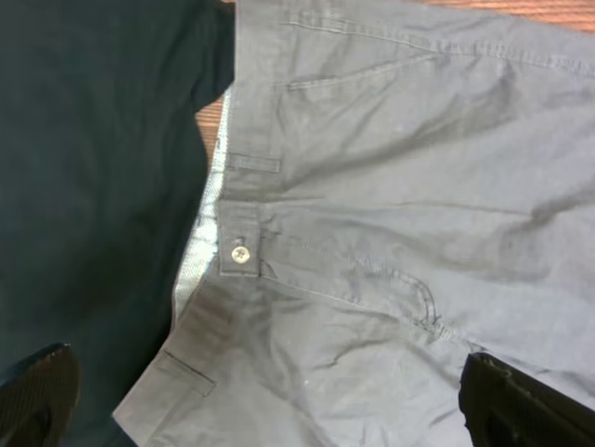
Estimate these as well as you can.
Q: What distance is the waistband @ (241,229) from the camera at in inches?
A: 14.6
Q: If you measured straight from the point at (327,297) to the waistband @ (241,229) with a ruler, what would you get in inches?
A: 4.0
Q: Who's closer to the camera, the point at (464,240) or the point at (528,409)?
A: point at (528,409)
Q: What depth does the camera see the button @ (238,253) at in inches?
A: 14.5
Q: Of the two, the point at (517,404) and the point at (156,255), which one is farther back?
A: point at (156,255)
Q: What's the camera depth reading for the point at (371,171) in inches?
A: 15.0
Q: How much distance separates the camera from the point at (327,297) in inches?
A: 14.6
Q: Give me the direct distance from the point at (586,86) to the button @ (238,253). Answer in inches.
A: 14.4
